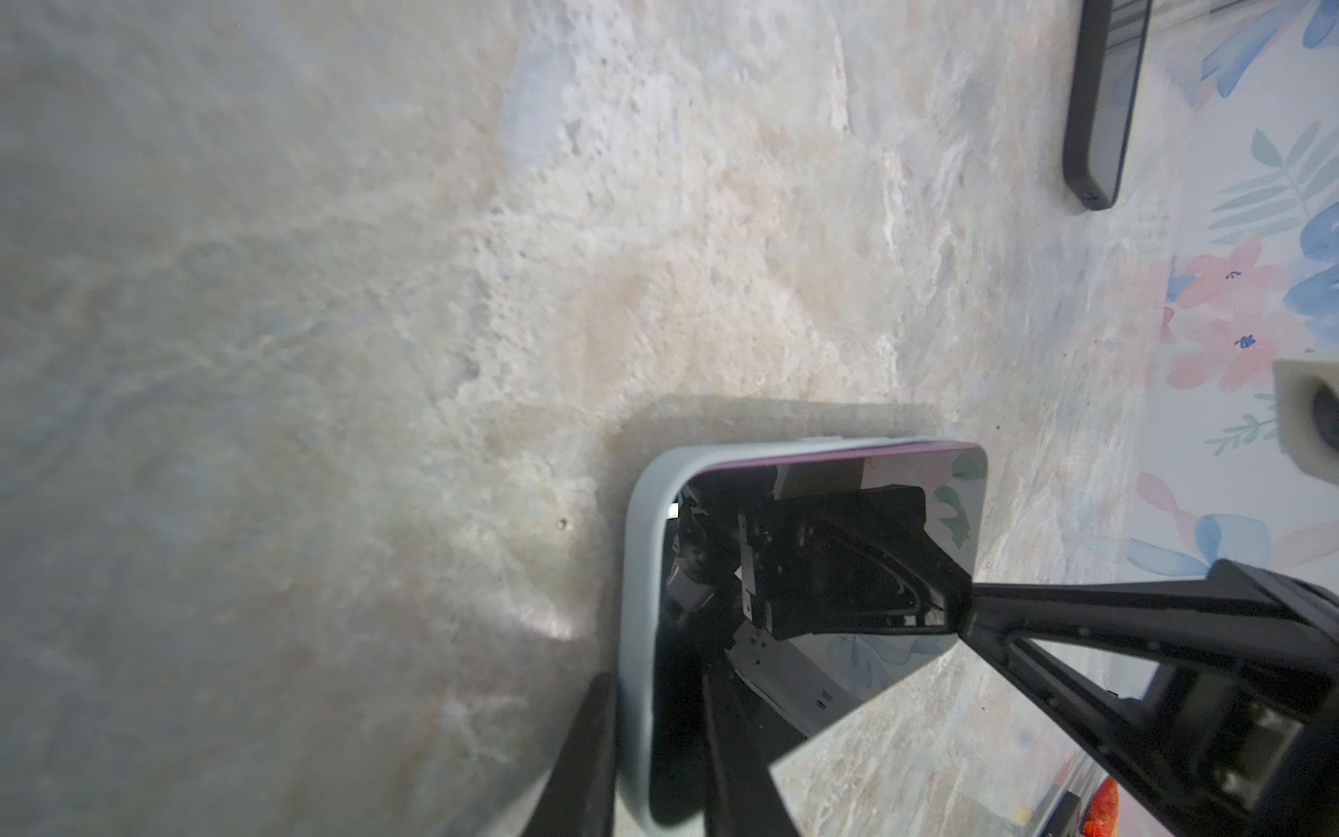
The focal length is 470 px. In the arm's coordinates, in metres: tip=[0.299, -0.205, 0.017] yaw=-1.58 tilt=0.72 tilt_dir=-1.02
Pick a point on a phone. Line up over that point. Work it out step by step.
Phone: at (1113, 27)
Spot straight below the gripper: (654, 700)
Error right in the picture ≈ 0.279 m
Error up in the picture ≈ 0.222 m
Picture right, in the arm's axes = (cos(yaw), sin(yaw)) = (cos(-1.58), sin(-1.58)) = (-0.009, -1.000)
Picture up, in the arm's axes = (-sin(yaw), cos(yaw)) = (1.000, -0.009)
Move = error right × picture right + error up × picture up = 0.279 × (-0.009, -1.000) + 0.222 × (1.000, -0.009) = (0.219, -0.281) m
Target = tip + move = (0.299, -0.205) + (0.219, -0.281) = (0.518, -0.486) m
Length of the move = √(0.219² + (-0.281)²) = 0.356 m
Lined up to begin with (within 0.02 m)? 0.356 ≥ 0.02, so no
